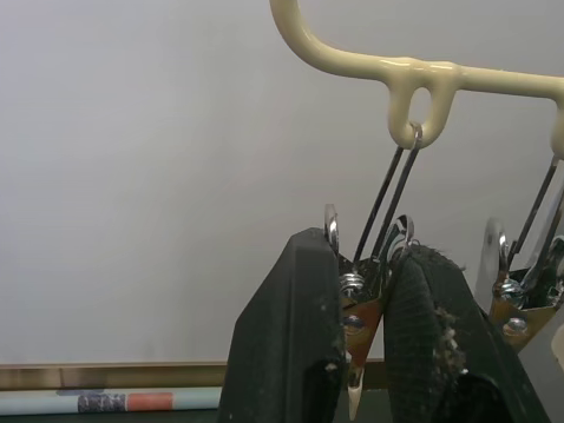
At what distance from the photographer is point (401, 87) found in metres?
0.100

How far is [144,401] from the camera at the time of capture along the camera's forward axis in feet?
3.393

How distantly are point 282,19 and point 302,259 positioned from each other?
0.258 ft

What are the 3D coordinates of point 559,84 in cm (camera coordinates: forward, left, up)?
(10.9, -6.9, 3.2)

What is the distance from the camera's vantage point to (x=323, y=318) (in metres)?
0.066

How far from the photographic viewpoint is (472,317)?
0.070m

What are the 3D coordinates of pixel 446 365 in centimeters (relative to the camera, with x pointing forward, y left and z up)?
(6.3, -2.3, -2.2)

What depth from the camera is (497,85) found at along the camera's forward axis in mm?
109

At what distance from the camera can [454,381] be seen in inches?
2.42

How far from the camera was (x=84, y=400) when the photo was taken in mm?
1021

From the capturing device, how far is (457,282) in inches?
3.14

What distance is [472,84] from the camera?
0.105m

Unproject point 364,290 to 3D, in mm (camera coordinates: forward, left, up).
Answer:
(98, -18, -17)
